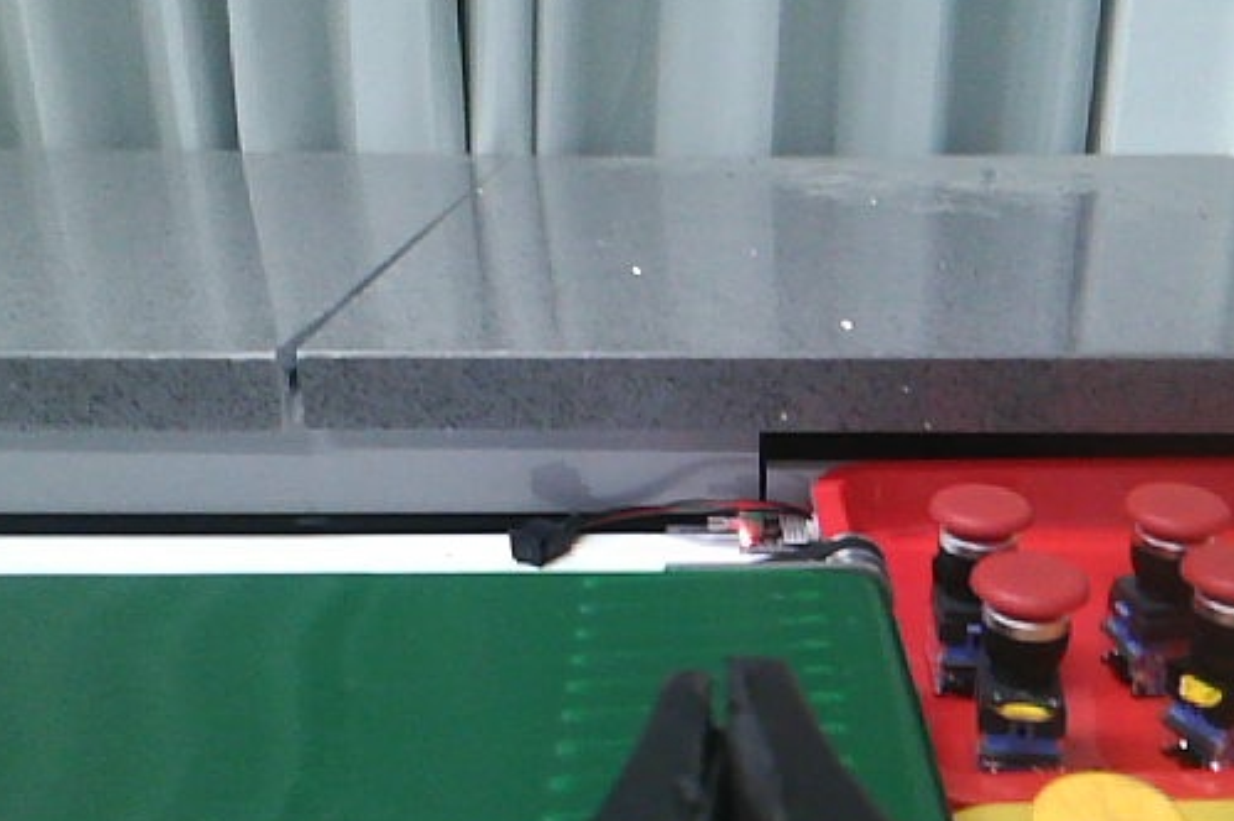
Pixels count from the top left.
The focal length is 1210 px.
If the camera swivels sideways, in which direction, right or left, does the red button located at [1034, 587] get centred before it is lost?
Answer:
Right
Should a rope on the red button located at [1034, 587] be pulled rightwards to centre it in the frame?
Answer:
No
